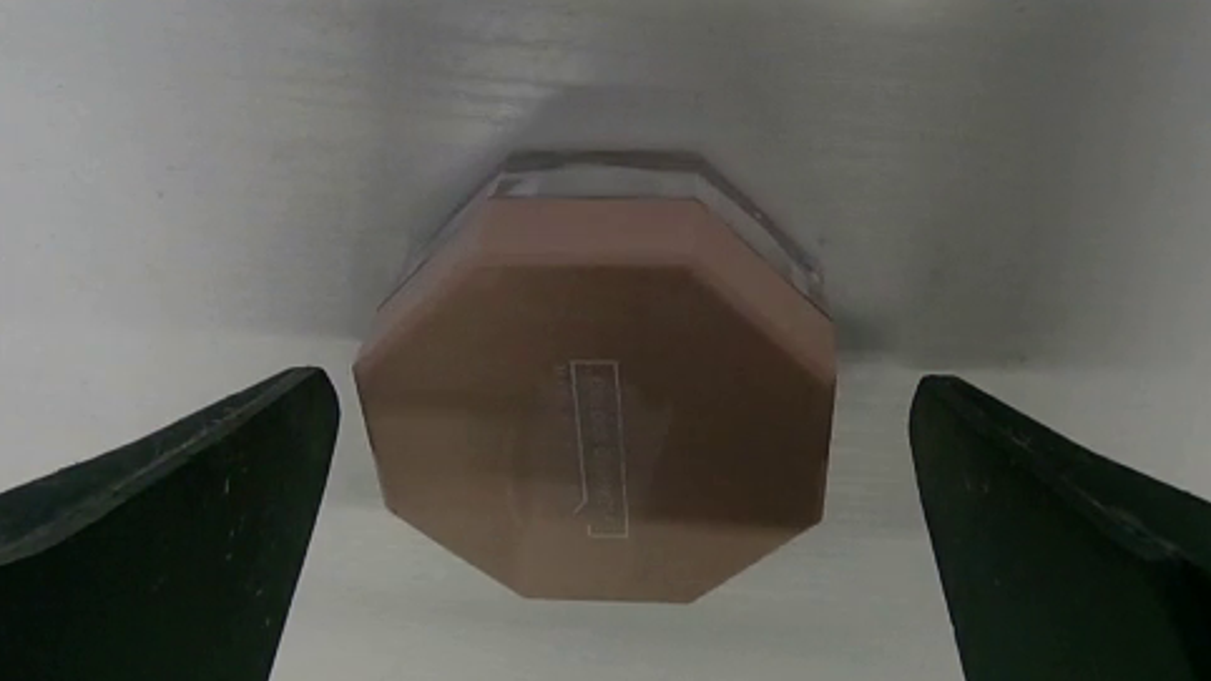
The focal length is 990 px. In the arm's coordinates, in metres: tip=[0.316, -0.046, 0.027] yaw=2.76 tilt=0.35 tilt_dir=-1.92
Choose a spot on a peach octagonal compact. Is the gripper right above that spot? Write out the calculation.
Peach octagonal compact: at (594, 415)
Going straight down, the gripper lands at: (622, 391)
Error right in the image: about -0.003 m
Error up in the image: about 0.011 m, after correcting for the viewing angle (in raw pixels, the point is below the landing spot)
Image right, in the arm's axes = (cos(yaw), sin(yaw)) = (cos(2.76), sin(2.76)) = (-0.928, 0.372)
Image up, in the arm's axes = (-sin(yaw), cos(yaw)) = (-0.372, -0.928)
Move = error right * image right + error up * image up = -0.003 * (-0.928, 0.372) + 0.011 * (-0.372, -0.928) = (-0.001, -0.011) m
Target = tip + move = (0.316, -0.046) + (-0.001, -0.011) = (0.315, -0.057) m
Length of the move = sqrt((-0.001)^2 + (-0.011)^2) = 0.011 m
Lined up (within 0.02 m)? 0.011 < 0.02, so yes
